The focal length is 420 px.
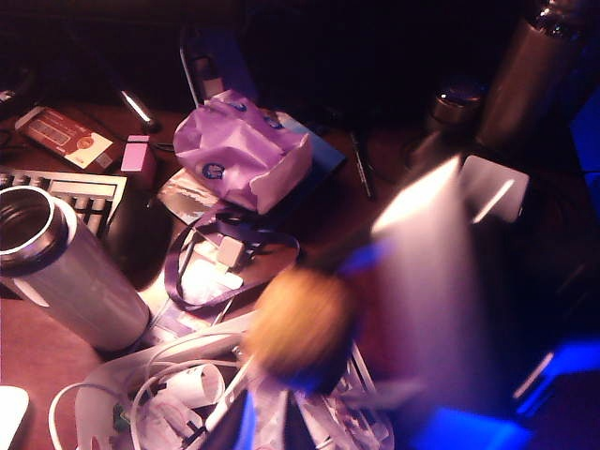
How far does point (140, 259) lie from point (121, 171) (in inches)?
4.51

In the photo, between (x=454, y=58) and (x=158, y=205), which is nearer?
(x=158, y=205)

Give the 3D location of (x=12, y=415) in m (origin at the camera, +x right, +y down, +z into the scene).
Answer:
(-0.272, 0.174, 0.390)

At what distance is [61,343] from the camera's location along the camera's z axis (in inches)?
17.07

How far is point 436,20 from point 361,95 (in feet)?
0.498

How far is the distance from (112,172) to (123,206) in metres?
0.103

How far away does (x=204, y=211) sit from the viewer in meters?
0.507

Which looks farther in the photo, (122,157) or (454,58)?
(454,58)

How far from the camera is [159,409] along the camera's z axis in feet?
1.138

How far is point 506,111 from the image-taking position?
51.6 centimetres

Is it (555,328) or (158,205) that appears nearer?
(555,328)

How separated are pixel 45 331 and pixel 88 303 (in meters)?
0.141

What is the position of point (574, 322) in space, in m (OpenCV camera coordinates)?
(0.103, 0.038, 0.166)

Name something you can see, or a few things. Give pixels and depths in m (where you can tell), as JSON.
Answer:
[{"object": "keyboard", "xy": [85, 187], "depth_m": 0.492}, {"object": "kiwi", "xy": [300, 326]}]

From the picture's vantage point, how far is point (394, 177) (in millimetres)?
553

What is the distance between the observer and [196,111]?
0.497 metres

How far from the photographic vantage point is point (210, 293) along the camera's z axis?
457 mm

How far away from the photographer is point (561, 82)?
474 mm
